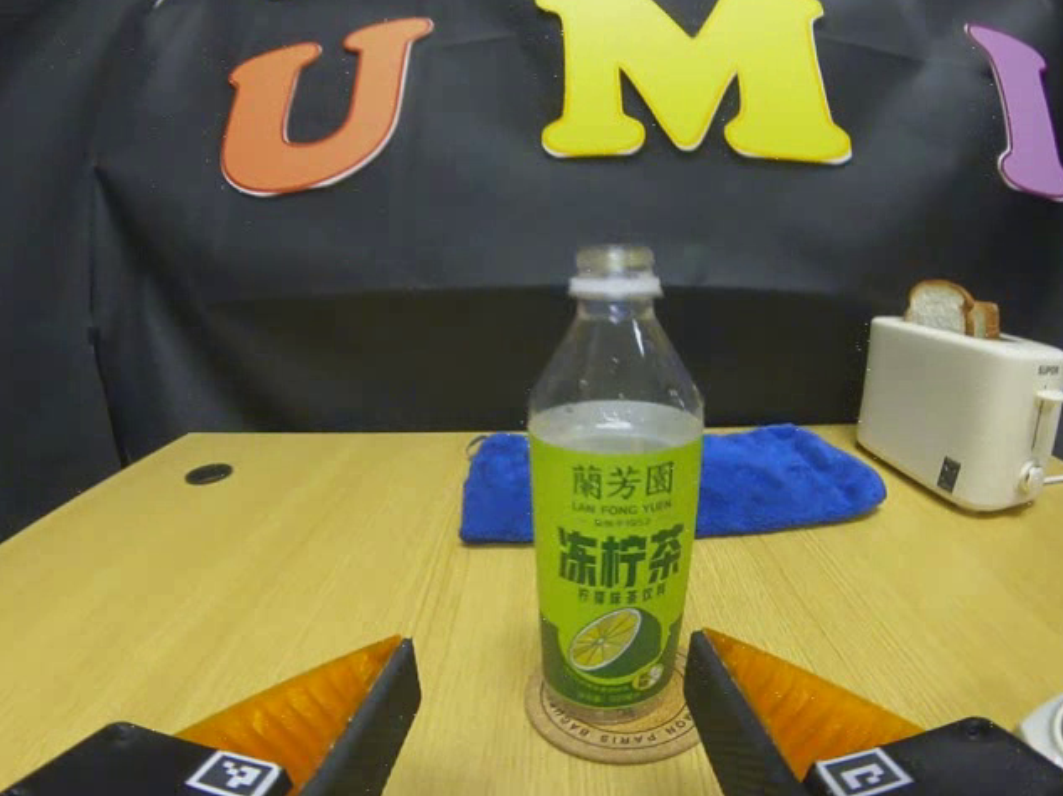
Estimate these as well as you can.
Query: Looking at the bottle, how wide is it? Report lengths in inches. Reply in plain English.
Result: A grasp on the bottle requires a jaw opening of about 2.0 in.
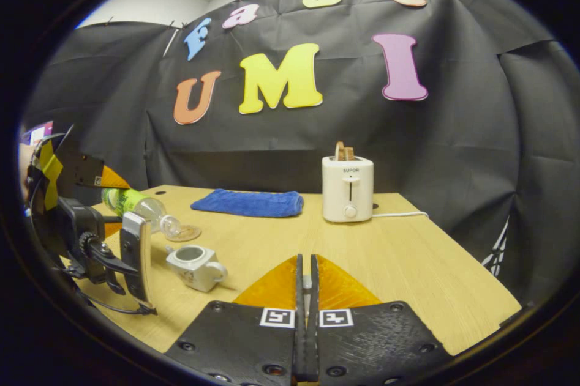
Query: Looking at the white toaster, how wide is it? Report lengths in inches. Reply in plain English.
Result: A grasp on the white toaster requires a jaw opening of about 4.7 in.
